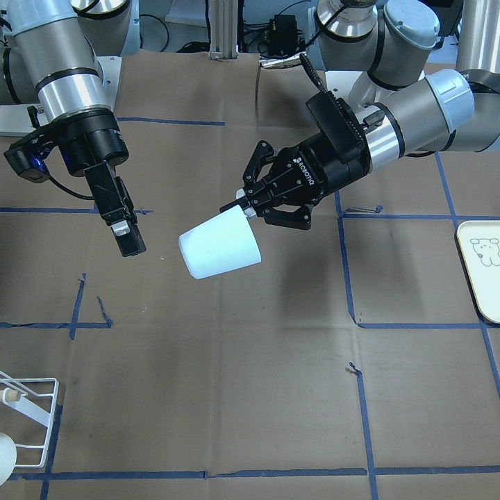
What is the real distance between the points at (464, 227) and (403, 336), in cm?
28.2
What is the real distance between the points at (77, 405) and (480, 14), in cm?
82.3
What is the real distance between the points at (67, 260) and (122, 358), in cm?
22.6
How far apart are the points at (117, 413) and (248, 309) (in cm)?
27.7
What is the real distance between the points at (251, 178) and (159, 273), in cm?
36.8
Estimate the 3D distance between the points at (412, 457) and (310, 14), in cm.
81.1
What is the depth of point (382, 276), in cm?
91.8
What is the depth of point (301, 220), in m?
0.579
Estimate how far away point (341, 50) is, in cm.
93.5
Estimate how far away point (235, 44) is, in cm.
116.4
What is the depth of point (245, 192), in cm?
60.3
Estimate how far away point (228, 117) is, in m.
1.101
